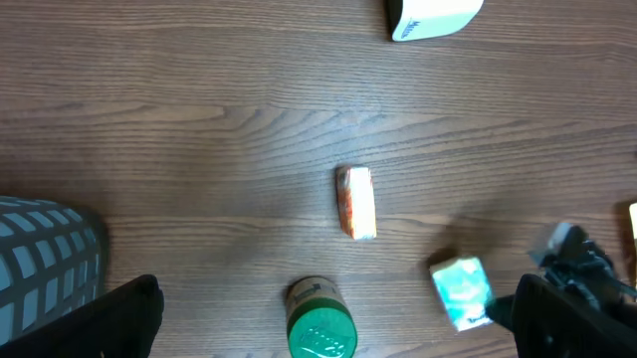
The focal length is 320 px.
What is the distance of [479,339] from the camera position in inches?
16.22

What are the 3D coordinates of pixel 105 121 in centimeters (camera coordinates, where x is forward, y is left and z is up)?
(34.5, 23.1, 6.2)

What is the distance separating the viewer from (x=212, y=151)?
360mm

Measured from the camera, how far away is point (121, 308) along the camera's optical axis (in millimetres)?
77

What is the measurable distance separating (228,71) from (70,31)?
0.17 metres

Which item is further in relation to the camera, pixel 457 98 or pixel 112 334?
pixel 457 98

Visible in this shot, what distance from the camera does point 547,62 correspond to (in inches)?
15.90

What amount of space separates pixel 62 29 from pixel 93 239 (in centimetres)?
22.4

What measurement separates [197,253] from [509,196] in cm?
38.5

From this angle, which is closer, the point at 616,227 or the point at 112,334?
the point at 112,334

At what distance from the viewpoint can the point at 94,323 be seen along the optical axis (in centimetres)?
6.8

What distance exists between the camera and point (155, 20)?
1.136ft

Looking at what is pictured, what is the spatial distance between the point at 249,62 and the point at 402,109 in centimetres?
18.5

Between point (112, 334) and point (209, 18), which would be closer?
point (112, 334)

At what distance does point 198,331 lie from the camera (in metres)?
0.37

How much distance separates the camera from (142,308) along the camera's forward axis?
0.09 metres

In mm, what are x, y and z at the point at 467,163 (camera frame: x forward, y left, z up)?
(397, -182, 20)

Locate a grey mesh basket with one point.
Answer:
(40, 253)
